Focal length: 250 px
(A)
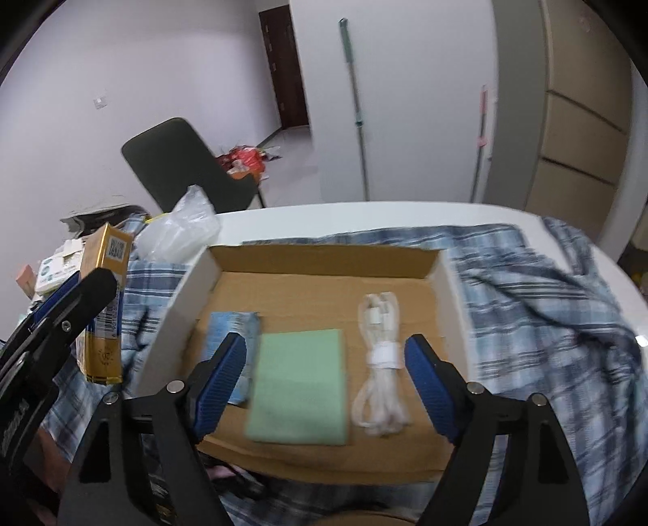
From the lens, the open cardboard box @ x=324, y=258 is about 0.230 m away.
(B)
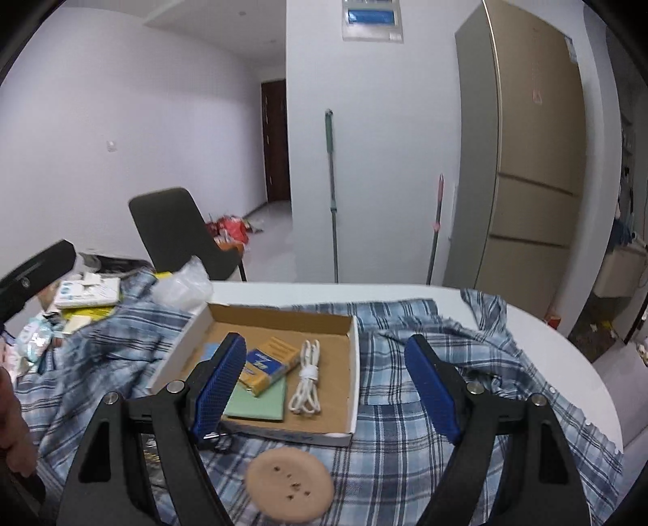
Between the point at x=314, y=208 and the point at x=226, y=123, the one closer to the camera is the point at x=314, y=208.
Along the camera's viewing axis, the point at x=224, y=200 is 2.813 m out.
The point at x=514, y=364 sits 0.223 m from the camera.
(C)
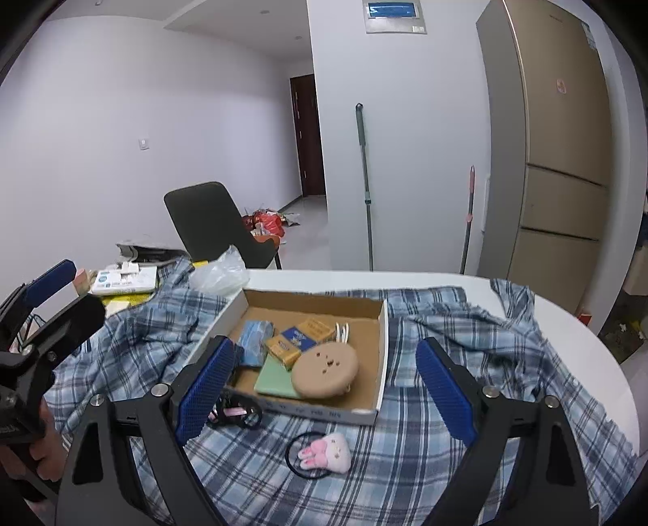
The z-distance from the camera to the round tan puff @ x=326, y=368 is 0.258 m.
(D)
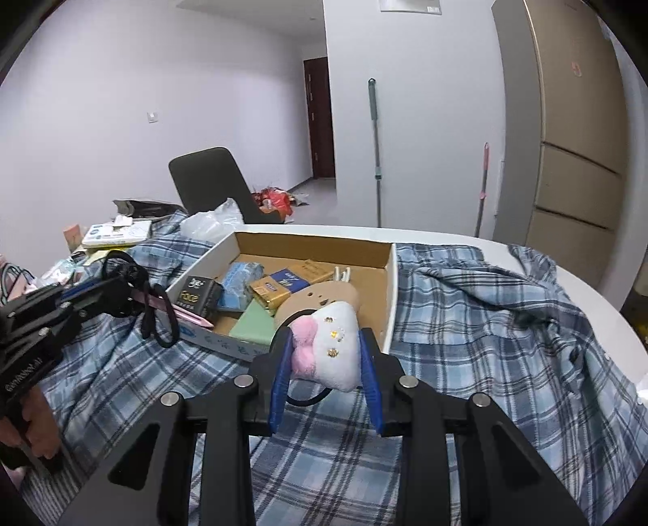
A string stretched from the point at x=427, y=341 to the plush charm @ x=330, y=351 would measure 0.156 m.
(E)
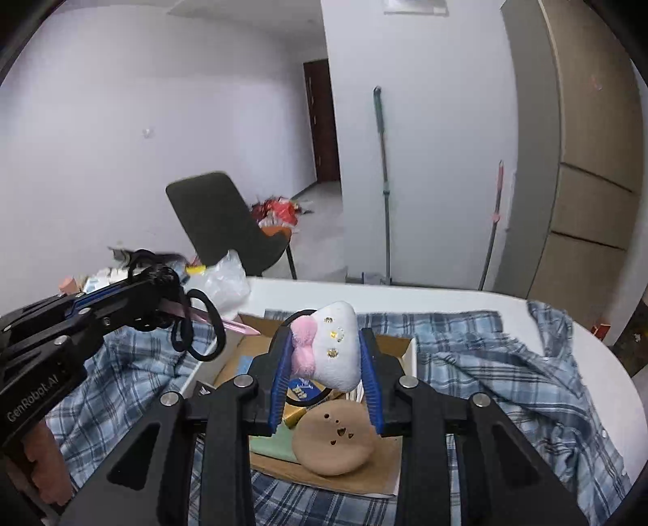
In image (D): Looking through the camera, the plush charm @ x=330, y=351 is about 0.104 m away.
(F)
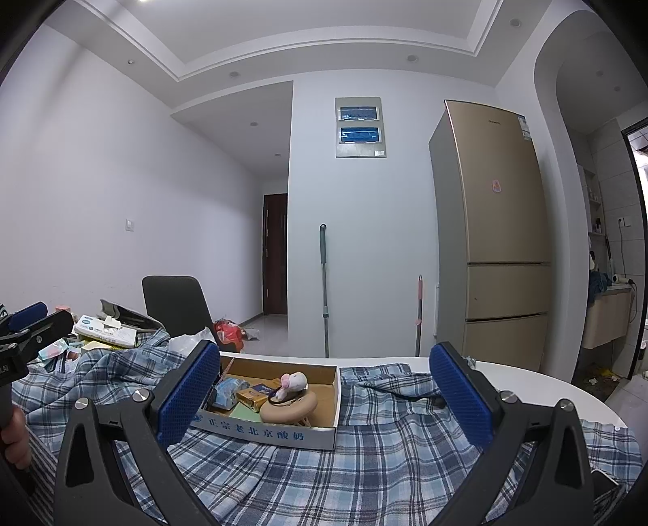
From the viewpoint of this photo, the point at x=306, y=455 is 0.234 m away.
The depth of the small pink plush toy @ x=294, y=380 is 0.307 m.
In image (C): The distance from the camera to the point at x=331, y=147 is 1.249 m.
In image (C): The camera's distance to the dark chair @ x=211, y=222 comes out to 0.961 m.
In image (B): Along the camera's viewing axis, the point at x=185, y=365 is 0.291 m out.
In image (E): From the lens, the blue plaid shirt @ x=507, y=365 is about 0.219 m away.
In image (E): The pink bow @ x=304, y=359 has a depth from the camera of 0.104 m.
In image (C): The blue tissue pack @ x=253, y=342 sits 0.313 m from the camera.
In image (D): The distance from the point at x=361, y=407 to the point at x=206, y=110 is 2.395 m.
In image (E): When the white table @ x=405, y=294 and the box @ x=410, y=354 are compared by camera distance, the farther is the white table.
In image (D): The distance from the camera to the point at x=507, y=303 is 0.216 m.
